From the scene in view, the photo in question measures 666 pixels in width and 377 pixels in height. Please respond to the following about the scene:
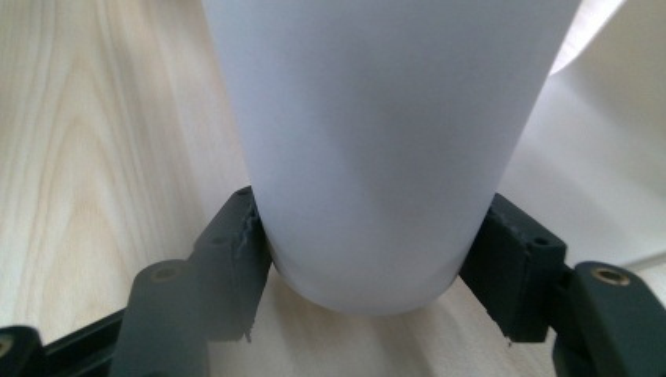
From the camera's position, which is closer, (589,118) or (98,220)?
(98,220)

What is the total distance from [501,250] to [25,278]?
13.3cm

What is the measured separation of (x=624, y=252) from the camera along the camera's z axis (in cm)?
12.5

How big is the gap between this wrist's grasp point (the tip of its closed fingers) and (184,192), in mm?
66

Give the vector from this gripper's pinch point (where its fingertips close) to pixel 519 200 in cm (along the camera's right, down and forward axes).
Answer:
(6.5, -0.4, 2.1)

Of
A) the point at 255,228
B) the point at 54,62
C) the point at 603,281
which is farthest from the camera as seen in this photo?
the point at 54,62

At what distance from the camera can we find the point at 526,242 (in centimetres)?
6.8

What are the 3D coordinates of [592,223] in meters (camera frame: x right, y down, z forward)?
(0.101, 0.013, 0.131)

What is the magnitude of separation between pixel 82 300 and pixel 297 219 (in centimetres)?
8.3

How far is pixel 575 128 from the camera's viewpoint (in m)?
0.16

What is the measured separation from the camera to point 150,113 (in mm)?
150

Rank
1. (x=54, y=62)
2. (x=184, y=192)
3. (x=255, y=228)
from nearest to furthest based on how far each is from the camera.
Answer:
(x=255, y=228) < (x=184, y=192) < (x=54, y=62)

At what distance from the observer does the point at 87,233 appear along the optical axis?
0.11 metres

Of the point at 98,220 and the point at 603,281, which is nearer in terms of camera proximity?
the point at 603,281

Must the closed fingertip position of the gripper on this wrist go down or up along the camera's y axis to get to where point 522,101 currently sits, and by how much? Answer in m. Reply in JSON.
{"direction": "up", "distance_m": 0.021}

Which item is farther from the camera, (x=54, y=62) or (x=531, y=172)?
(x=54, y=62)

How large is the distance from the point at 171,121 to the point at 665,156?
218mm

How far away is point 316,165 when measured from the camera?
5.2 cm

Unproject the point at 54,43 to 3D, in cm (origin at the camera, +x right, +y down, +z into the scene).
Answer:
(-14.2, -7.5, 17.3)

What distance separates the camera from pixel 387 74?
0.132 feet

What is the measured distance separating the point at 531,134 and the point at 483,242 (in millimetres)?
104

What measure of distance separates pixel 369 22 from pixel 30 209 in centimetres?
13.6

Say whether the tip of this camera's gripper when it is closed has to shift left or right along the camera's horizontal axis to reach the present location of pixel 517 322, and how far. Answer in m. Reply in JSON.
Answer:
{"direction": "right", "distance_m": 0.030}

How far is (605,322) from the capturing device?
51 millimetres

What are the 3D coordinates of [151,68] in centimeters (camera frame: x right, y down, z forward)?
(-9.0, -6.1, 17.0)

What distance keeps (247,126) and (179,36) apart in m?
0.17

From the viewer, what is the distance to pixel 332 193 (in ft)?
0.18
